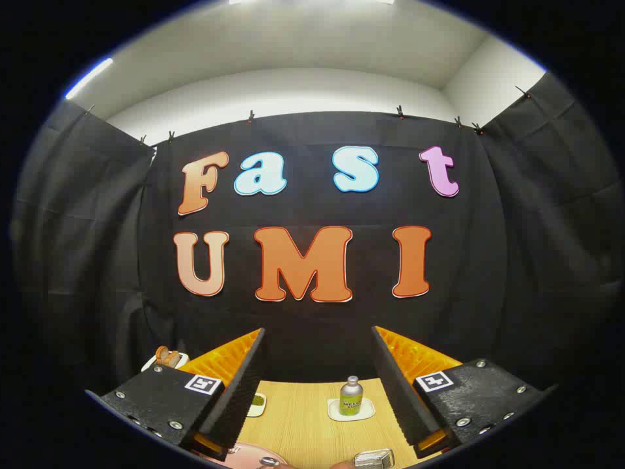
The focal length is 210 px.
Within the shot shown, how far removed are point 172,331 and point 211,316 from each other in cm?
31.2

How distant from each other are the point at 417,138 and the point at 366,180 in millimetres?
410

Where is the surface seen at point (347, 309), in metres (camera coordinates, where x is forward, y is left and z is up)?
(0.734, -0.127, -0.314)

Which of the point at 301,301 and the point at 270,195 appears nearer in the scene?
the point at 301,301

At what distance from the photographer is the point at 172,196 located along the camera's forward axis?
0.868 m

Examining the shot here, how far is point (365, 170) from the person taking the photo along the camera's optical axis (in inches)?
32.11

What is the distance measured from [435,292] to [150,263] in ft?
4.277

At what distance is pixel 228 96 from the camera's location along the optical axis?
3.365 ft

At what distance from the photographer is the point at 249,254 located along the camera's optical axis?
78.2cm

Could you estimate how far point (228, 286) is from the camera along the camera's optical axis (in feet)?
2.544

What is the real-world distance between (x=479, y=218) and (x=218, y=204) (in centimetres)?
115.9

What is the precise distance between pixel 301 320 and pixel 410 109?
138.8 cm

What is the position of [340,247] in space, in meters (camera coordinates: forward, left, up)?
(0.760, -0.099, -0.052)

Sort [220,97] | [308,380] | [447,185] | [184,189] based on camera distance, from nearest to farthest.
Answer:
[308,380] < [447,185] < [184,189] < [220,97]

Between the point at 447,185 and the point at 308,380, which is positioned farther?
the point at 447,185

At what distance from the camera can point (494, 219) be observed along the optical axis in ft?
2.435

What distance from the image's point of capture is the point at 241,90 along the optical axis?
1.030 meters

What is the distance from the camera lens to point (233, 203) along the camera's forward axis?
82.6 centimetres

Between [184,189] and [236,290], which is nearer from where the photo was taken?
[236,290]

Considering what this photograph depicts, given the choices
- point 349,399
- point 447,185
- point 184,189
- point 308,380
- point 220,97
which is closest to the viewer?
point 349,399

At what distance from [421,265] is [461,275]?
21.6 cm

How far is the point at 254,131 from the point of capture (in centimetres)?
90.1

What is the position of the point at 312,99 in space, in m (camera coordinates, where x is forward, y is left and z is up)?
(0.981, 0.009, 0.884)
